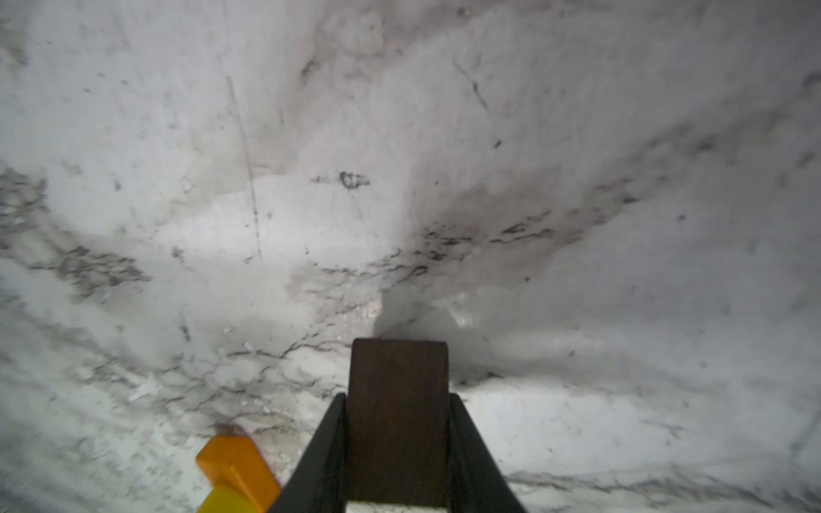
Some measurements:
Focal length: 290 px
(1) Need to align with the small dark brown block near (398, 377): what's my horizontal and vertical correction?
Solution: 1 millimetre to the right and 18 millimetres up should do it.
